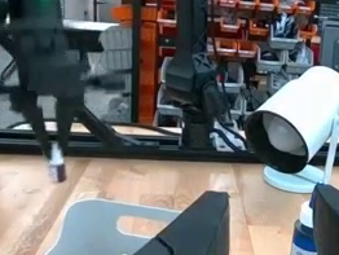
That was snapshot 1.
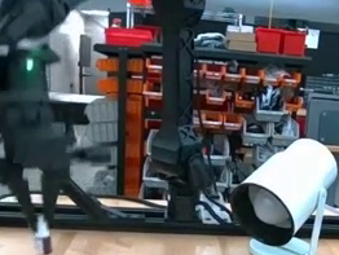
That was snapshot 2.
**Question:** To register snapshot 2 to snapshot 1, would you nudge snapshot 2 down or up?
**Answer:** Up

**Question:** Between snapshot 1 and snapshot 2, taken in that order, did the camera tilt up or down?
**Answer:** Up

